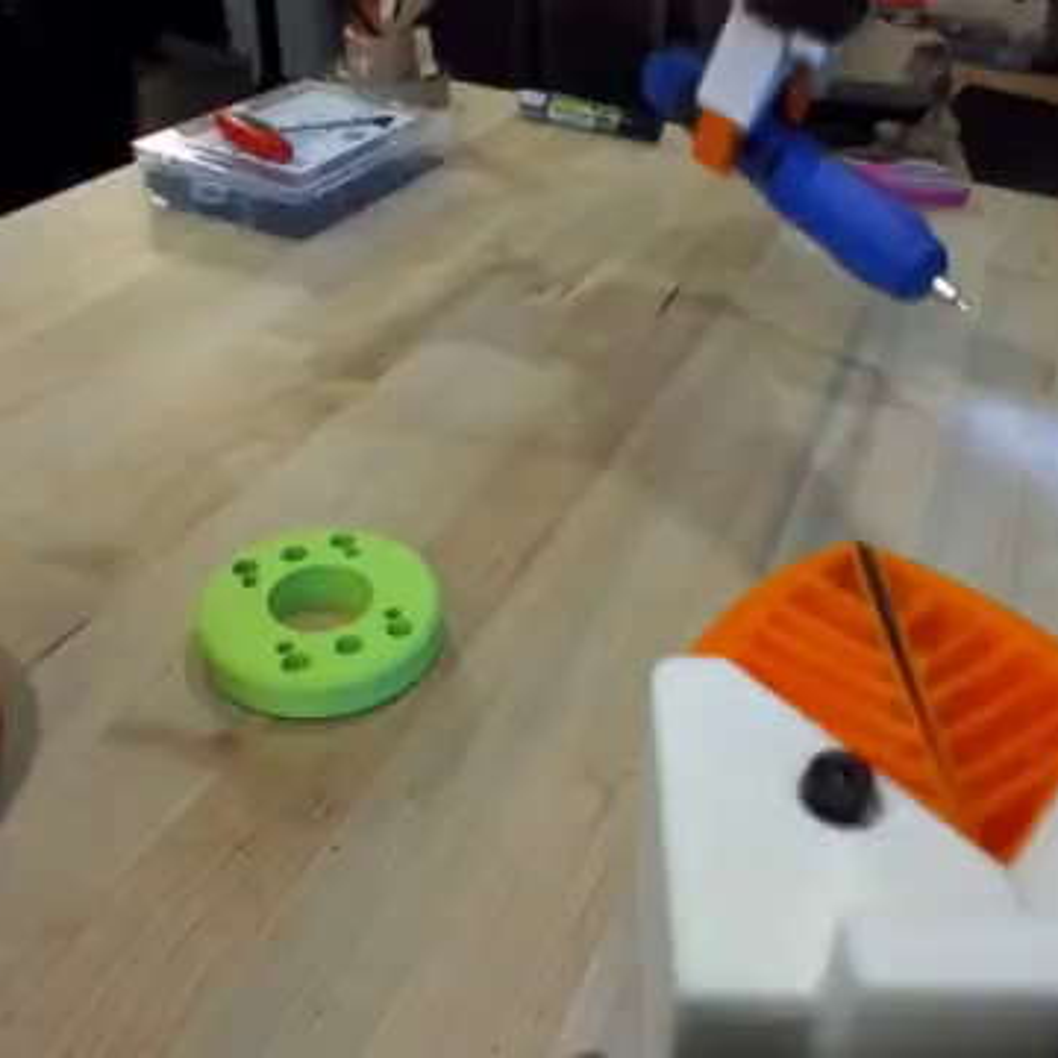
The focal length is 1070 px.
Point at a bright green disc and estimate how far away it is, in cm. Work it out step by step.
Position in the image: (318, 612)
Edge pixels: (198, 623), (439, 623)
Span in pixels = 439 - 198 = 241 px
Actual span ≈ 8.5 cm
Depth = focal length · actual span / span in pixels = 1070 · 8.5 / 241 = 37.7 cm
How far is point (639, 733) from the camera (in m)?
0.380
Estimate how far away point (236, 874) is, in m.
0.323
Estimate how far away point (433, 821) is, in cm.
34.4
